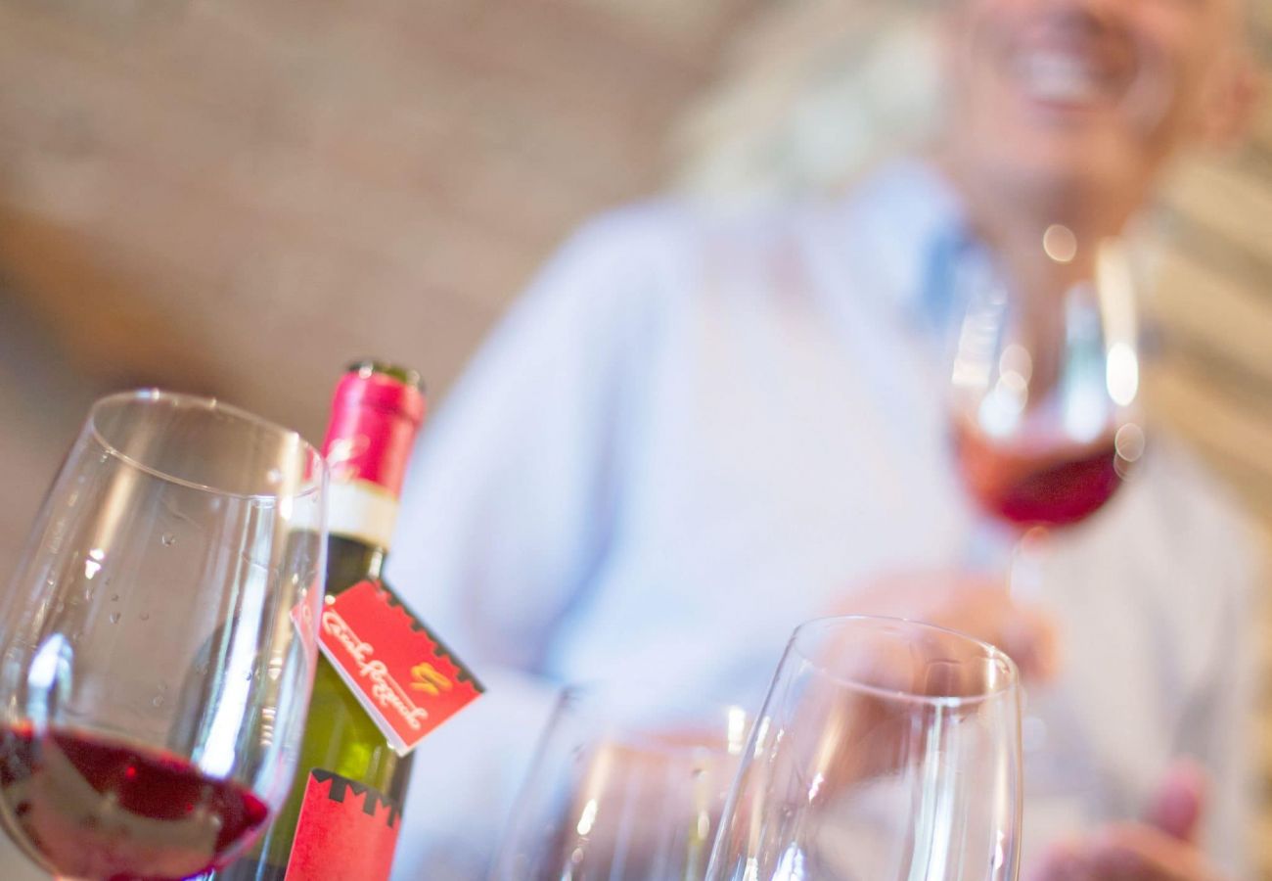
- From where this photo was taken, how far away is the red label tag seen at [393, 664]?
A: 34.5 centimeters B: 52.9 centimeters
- B: 52.9 centimeters
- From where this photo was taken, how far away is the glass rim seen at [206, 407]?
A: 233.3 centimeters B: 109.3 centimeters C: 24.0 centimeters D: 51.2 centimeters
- D: 51.2 centimeters
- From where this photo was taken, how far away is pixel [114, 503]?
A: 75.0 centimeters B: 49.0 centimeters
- B: 49.0 centimeters
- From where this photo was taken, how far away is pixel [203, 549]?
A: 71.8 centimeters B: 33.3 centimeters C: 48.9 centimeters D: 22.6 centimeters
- C: 48.9 centimeters
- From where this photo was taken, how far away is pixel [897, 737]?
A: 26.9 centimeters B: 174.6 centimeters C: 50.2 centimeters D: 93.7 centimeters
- C: 50.2 centimeters
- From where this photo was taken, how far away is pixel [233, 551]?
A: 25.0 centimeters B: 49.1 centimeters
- B: 49.1 centimeters
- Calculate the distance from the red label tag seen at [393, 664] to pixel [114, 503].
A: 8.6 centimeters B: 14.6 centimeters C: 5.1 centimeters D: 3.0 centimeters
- A: 8.6 centimeters
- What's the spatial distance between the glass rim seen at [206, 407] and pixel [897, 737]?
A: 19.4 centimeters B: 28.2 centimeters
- A: 19.4 centimeters
